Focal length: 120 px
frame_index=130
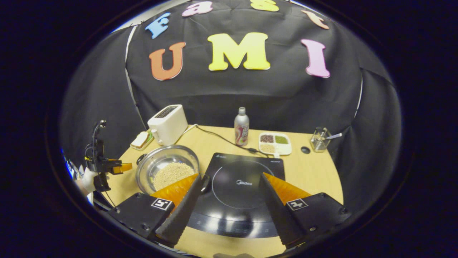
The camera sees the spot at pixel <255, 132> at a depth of 636 mm.
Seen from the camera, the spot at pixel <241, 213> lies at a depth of 233 mm.
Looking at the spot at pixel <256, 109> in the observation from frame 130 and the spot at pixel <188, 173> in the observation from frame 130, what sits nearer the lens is the spot at pixel <188, 173> in the observation from frame 130.
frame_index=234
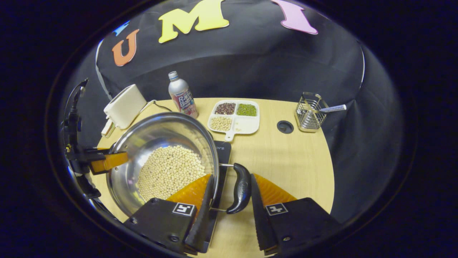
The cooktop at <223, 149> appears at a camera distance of 244 mm.
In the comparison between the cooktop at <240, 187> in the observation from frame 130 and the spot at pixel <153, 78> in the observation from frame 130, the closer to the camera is the cooktop at <240, 187> in the observation from frame 130.
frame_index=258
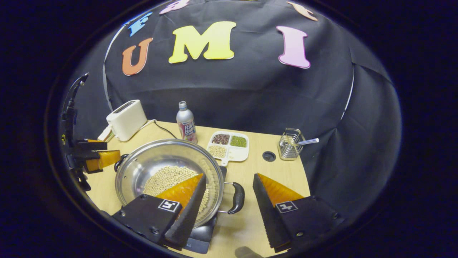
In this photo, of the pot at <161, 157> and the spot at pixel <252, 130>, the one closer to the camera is the pot at <161, 157>.
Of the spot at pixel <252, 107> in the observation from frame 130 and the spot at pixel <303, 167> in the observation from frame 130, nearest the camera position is the spot at pixel <303, 167> in the observation from frame 130.
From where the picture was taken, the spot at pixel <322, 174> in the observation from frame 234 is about 198 mm away.
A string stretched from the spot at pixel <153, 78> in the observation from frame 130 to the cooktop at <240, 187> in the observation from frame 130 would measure 962 mm.
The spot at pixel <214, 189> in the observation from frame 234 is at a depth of 111 mm.
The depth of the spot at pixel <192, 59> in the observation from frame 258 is 450 mm.
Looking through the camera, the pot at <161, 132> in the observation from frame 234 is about 219 mm away.
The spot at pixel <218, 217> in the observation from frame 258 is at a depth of 214 mm.
